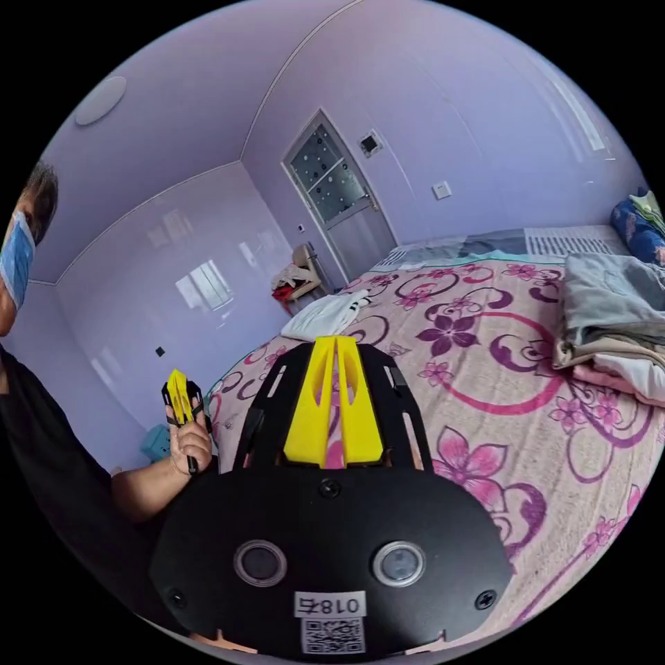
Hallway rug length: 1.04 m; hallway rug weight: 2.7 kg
Input: Is the door seen at <335, 187> more distant from the camera than 1 m? (yes/no)
Output: Yes.
Input: What's the z-distance of the chair seen at <302, 256> from the camera? No need to be exact.
Output: 2.5 m.
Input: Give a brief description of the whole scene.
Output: A fisheye view shows a bedroom with glossy lilac walls, a door with a glass panel, and a large bed with folded fabric on it. A black and yellow gripper is in the foreground, and a person in a blue face mask and dark top stands at the left holding a similar yellow and black device. A chair with cloth piled on it sits near the door.
Input: How far is the point seen at <326, 314> away from the door seen at <335, 187>? No need to be exact.
Output: 1.6 m.
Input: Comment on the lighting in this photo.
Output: The room is lit by soft daylight, with bright window-like reflections on the shiny walls.
Input: Is the distance from the camera to the point seen at <326, 314> greater than the distance to the spot at pixel <156, 311>? (yes/no)
Output: No.
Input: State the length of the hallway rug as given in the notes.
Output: The hallway rug is 1.04 m long.
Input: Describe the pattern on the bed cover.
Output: Pink and purple flowers with curling swirls
